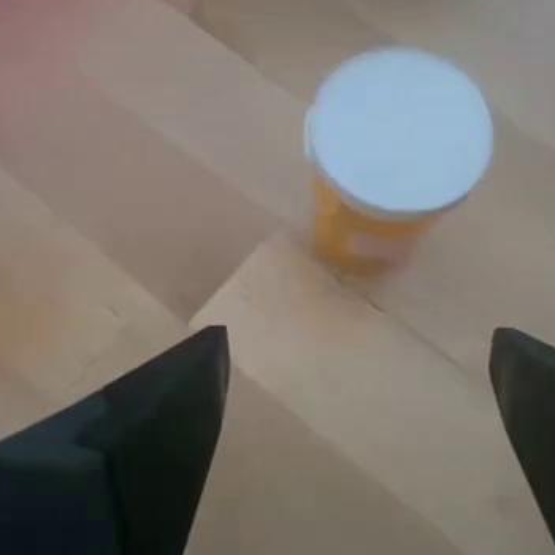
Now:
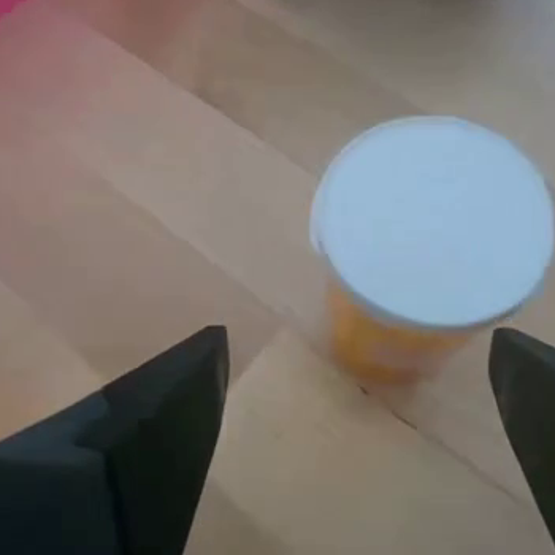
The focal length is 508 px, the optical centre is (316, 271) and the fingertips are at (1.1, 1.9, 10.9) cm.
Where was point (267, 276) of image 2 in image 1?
[261, 185]
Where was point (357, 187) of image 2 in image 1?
[346, 107]
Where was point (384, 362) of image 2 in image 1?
[360, 252]
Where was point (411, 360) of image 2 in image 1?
[384, 249]
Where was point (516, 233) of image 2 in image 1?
[464, 142]
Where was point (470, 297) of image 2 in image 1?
[430, 189]
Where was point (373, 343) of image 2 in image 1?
[352, 235]
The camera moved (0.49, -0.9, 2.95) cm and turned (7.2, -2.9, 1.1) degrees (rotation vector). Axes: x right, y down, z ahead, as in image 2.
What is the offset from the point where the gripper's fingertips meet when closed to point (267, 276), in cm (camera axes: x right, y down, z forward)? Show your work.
In image 1: (261, 185)
Lens distortion: small
Corrected for the turn = (261, 185) rotated by (-7.2, 2.9, -1.1) degrees = (286, 251)
Shift in y = 251 - 276 = -25 px
Pixels from centre = 251 - 271 = -20 px
Depth = (focal length × move down - pixels from centre × move ahead) / shift = (508 × (-0.9) - (-20) × 2.95) / (-25) = (-457.2 - (-59)) / (-25) = -398.2 / (-25) = 15.9 cm
Right of the camera = (x - centre x) × depth / focal length = (267 - 316) × 15.9 / 508 = -1.5 cm
Down from the camera = (y - centre y) × depth / focal length = (276 - 271) × 15.9 / 508 = 0.2 cm
From the fingertips = (right, down, depth) - fingertips = (-1.5, 0.2, 15.9) - (1.1, 1.9, 10.9) = (-2.6, -1.7, 5.0) cm
Between the fingers? no
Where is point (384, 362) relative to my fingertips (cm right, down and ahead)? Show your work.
In image 1: (360, 252)
Lens distortion: small
Corrected for the turn = (360, 252) rotated by (-7.2, 2.9, -1.1) degrees = (386, 315)
Shift in y = 315 - 362 = -47 px
Pixels from centre = 315 - 271 = 44 px
Depth = (focal length × move down - pixels from centre × move ahead) / shift = (508 × (-0.9) - 44 × 2.95) / (-47) = (-457.2 - 129.8) / (-47) = -587 / (-47) = 12.5 cm
Right of the camera = (x - centre x) × depth / focal length = (384 - 316) × 12.5 / 508 = 1.7 cm
Down from the camera = (y - centre y) × depth / focal length = (362 - 271) × 12.5 / 508 = 2.2 cm
From the fingertips = (right, down, depth) - fingertips = (1.7, 2.2, 12.5) - (1.1, 1.9, 10.9) = (0.6, 0.3, 1.6) cm
Between the fingers? maybe
